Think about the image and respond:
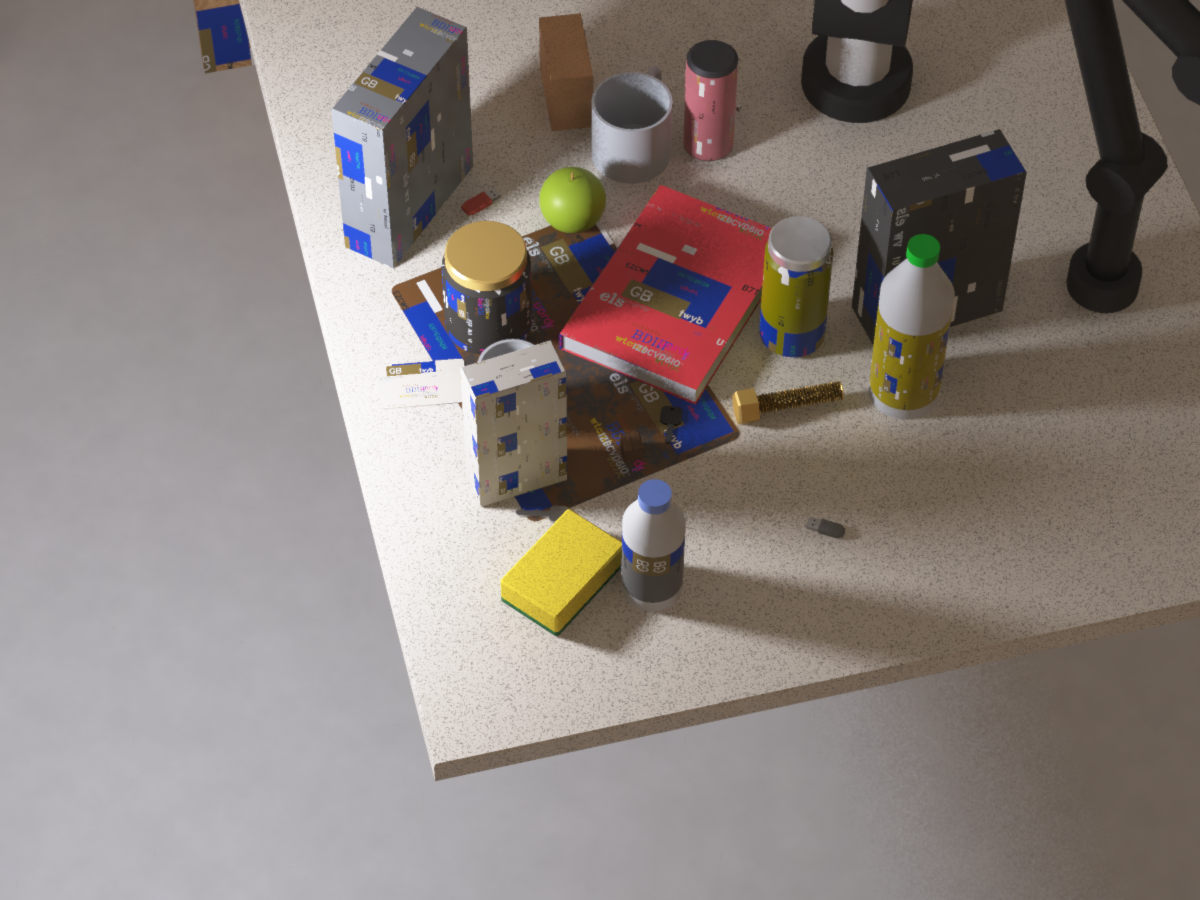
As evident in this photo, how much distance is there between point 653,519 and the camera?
2751 mm

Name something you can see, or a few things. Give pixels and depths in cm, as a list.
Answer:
- bolt (782, 400): 296.8 cm

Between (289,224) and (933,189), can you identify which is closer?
(933,189)

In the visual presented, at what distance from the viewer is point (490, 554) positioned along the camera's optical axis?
113.61 inches

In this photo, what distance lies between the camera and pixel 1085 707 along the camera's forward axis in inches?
145.22

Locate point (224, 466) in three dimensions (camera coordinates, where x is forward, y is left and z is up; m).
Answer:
(3.899, 0.481, -0.021)

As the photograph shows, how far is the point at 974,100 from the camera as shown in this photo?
3.233 m

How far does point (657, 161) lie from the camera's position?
3.150m

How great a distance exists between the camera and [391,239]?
3056 mm

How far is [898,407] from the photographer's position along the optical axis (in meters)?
2.968

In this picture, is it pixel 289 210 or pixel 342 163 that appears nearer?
pixel 342 163

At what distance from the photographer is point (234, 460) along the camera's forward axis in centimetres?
390.4

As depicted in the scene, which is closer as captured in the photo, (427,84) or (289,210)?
(427,84)

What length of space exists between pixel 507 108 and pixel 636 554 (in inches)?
25.64

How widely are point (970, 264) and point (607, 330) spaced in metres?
0.363

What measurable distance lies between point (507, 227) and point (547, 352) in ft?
0.693

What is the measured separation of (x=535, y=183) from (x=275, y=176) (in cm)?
110.1

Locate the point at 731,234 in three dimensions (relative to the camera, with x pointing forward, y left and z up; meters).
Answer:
(3.089, -0.133, 0.219)
